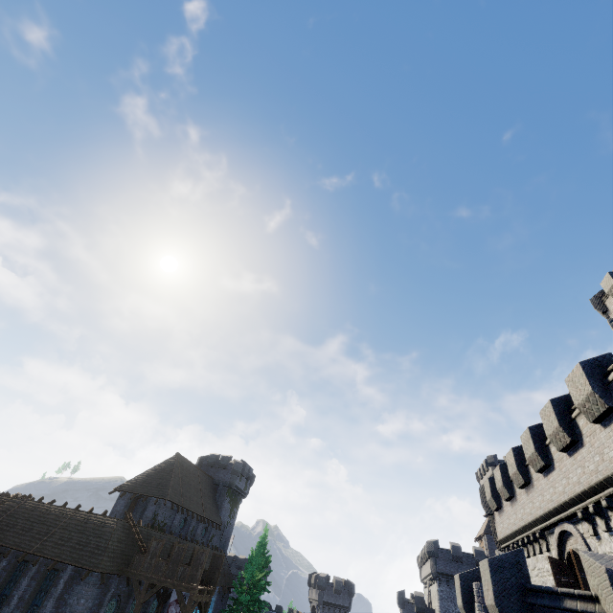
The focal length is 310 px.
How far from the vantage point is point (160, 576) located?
22.8m

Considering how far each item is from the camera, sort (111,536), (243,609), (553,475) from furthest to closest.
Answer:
(243,609), (111,536), (553,475)

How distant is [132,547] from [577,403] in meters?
33.3

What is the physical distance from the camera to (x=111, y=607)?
23484 millimetres

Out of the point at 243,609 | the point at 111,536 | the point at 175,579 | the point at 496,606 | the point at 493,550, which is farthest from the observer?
the point at 493,550

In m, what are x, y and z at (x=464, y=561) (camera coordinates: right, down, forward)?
(22.22, 35.99, 43.22)

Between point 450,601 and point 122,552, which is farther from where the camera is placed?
point 450,601

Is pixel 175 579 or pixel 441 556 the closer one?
pixel 175 579

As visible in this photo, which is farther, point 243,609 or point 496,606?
point 243,609

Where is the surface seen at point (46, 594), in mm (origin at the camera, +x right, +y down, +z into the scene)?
(-18560, 20542, 21875)

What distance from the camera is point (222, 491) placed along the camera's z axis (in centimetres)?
4666

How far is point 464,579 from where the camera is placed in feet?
50.6

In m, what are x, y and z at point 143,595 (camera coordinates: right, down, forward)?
(-11.87, 20.99, 22.28)

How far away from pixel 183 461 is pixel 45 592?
18706mm

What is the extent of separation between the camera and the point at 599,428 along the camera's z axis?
1126 cm

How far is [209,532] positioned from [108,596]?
21.0m

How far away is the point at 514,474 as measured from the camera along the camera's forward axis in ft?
57.5

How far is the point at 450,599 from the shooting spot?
41.2m

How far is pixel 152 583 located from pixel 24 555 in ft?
33.2

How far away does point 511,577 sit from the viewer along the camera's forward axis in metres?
10.3

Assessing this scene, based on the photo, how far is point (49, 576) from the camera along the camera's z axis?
74.2ft

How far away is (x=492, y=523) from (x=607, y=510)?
13.9 m

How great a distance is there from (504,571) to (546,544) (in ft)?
26.5
